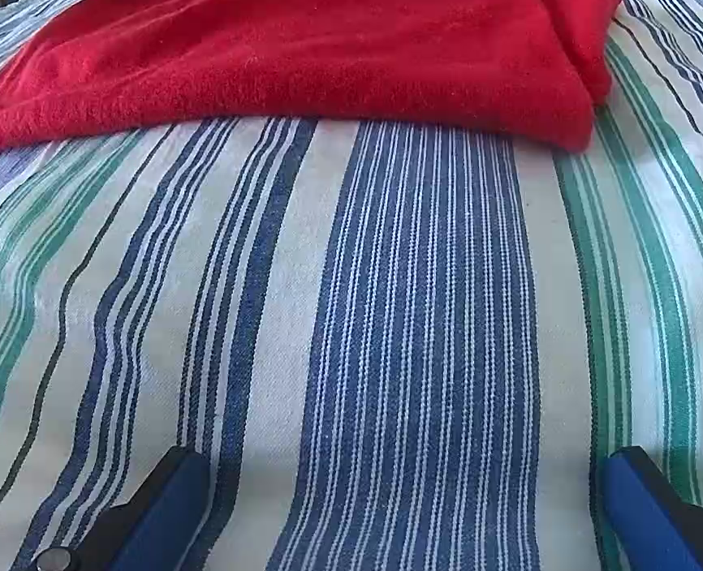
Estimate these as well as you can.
[request] Need the closer of the spot at x=581, y=337 and the spot at x=588, y=113 to the camera.
[reply] spot at x=581, y=337
[request] Need the closer of the spot at x=159, y=90 and the spot at x=166, y=431 to the camera.
[reply] spot at x=166, y=431
[request] Need the closer of the spot at x=34, y=347 and the spot at x=71, y=508 to the camera.
[reply] spot at x=71, y=508
